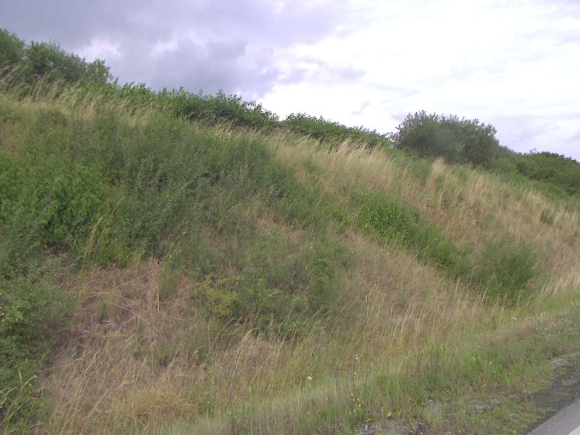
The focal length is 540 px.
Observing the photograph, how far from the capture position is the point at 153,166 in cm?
984

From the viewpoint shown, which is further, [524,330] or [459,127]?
[459,127]

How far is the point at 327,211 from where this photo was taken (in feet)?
43.4

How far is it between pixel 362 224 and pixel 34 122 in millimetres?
7912

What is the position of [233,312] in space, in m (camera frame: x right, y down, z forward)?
(-0.83, 1.32, 7.79)

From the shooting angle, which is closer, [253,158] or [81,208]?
[81,208]

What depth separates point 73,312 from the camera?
6.31m

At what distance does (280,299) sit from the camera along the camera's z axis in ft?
27.2

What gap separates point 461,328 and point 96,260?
658cm

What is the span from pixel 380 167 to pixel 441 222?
279 cm

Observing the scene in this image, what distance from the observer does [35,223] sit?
250 inches

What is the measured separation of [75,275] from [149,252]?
1462 millimetres

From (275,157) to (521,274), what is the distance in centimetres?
671

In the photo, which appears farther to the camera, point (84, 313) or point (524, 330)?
point (524, 330)

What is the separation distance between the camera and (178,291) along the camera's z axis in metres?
7.69

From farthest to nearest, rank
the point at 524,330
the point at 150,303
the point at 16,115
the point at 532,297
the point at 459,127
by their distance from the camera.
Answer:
the point at 459,127
the point at 532,297
the point at 16,115
the point at 524,330
the point at 150,303

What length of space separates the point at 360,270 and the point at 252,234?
2.29 m

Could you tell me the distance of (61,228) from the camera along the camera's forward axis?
7.10 meters

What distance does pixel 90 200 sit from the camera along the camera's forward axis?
764 centimetres

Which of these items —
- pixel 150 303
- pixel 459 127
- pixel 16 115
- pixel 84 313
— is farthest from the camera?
pixel 459 127

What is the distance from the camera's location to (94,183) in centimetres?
845

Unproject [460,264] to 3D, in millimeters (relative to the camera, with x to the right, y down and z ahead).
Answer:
(4064, 1103, 13618)

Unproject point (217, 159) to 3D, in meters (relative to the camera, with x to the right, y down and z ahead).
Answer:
(-1.62, -1.24, 11.99)
